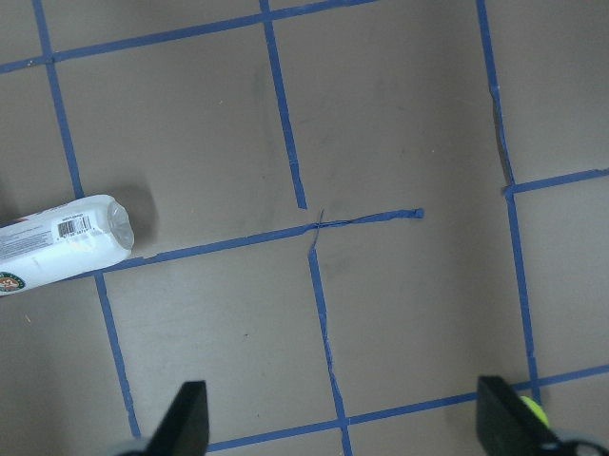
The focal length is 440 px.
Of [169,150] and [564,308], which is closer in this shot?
[169,150]

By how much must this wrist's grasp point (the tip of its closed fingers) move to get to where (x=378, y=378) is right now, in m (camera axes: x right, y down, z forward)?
(0.075, 0.121, 0.369)

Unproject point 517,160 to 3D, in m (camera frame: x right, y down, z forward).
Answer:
(0.243, -0.080, 0.508)

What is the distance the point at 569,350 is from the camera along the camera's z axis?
0.53m

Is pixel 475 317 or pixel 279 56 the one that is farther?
pixel 475 317

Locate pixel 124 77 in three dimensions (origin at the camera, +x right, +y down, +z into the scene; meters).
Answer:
(-0.199, -0.167, 0.483)

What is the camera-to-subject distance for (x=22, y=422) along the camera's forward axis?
0.52 metres

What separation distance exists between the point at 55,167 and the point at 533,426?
52.0 cm

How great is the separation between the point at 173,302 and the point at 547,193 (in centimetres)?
45.2

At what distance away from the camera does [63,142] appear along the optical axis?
1.600 feet

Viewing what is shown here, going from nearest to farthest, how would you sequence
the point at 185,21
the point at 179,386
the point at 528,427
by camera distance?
1. the point at 528,427
2. the point at 185,21
3. the point at 179,386

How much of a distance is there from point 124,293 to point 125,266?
0.03m

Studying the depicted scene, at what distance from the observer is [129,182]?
1.624ft

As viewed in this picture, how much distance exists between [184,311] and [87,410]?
0.17 metres

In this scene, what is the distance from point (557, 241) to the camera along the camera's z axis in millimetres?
519

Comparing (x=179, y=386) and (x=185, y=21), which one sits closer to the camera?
(x=185, y=21)

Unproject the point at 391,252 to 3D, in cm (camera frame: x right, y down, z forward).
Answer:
(10.0, 2.6, 51.4)

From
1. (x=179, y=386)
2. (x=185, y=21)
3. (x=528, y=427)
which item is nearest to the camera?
(x=528, y=427)

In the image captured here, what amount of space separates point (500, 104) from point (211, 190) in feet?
1.12

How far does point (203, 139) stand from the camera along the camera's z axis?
49.3cm

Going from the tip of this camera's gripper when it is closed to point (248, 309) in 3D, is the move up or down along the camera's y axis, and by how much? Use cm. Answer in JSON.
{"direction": "down", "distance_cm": 3.5}

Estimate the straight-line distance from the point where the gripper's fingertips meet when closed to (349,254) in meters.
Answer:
0.35

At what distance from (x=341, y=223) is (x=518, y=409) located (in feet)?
1.28

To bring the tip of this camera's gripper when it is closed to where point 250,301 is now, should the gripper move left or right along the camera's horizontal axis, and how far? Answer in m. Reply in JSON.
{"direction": "left", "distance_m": 0.076}

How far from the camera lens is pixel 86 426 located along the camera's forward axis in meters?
0.52

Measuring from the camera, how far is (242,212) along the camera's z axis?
503 millimetres

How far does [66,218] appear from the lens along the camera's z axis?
43.1cm
